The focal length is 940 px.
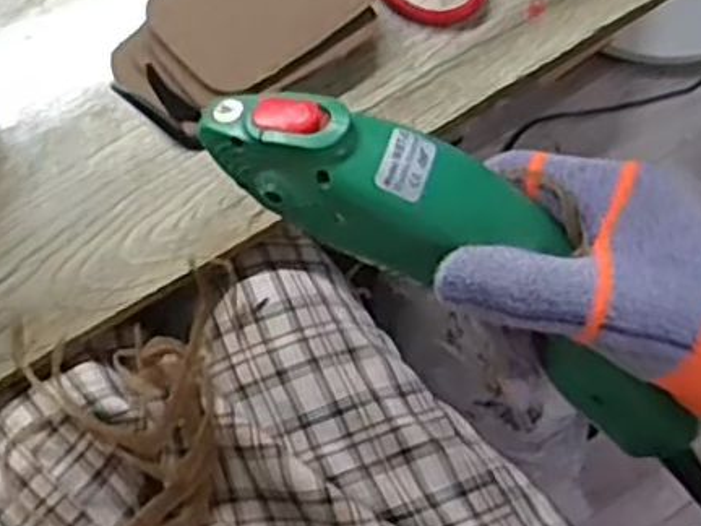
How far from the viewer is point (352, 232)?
1.016 ft

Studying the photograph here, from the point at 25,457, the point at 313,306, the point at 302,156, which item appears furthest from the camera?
the point at 313,306

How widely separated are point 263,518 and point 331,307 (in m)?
0.115

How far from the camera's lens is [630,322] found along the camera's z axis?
0.981 ft

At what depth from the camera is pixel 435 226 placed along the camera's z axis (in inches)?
11.88

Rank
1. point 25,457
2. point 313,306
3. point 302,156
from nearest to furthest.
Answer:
point 302,156
point 25,457
point 313,306

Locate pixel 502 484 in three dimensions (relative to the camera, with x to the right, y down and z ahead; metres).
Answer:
(0.077, 0.113, 0.494)

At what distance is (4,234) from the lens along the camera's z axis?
0.469 m

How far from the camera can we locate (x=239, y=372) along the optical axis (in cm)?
48.5

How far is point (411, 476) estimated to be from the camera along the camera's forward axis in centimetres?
47.4

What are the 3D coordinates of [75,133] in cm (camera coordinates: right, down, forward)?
(-14.7, -6.9, 49.3)

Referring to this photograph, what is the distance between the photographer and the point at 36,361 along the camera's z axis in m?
0.443

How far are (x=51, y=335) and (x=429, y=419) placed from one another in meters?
0.198

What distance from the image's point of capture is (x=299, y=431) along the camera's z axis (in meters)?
0.476

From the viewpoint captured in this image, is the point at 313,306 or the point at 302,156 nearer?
the point at 302,156

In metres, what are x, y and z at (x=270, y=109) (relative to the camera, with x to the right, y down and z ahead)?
(-0.026, -0.050, 0.303)

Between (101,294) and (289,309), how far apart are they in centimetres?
9.8

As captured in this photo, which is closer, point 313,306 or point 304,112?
point 304,112

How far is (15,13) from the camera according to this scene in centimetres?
51.5

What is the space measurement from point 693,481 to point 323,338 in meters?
0.184

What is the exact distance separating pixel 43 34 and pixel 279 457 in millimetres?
266

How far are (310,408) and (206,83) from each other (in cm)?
17.8
